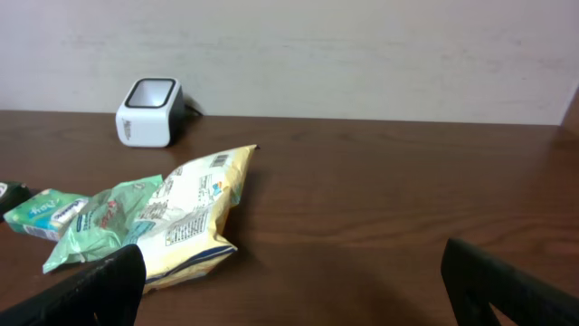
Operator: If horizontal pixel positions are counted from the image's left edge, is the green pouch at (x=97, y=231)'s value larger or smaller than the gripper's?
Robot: Smaller
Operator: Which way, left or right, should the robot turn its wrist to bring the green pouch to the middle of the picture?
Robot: Left
